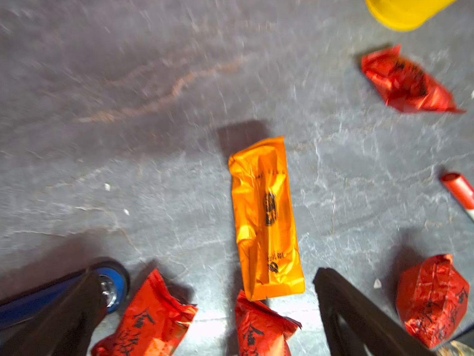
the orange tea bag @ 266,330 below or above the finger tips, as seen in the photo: Below.
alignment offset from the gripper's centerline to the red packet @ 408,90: Right: 20 cm and up: 4 cm.
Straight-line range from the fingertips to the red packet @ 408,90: 26 cm.
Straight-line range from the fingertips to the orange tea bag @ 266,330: 13 cm.
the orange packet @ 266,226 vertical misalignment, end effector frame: Down: 6 cm.
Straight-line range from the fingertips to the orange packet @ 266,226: 12 cm.
